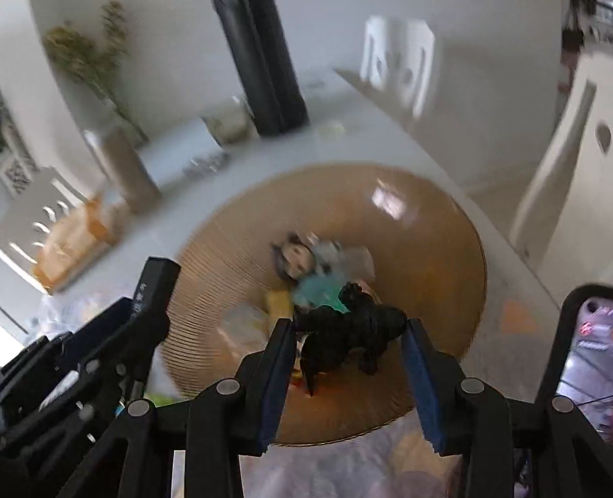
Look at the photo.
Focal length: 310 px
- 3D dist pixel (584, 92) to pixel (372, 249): 0.498 m
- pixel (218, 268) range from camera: 0.309 m
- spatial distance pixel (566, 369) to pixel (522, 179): 1.751 m
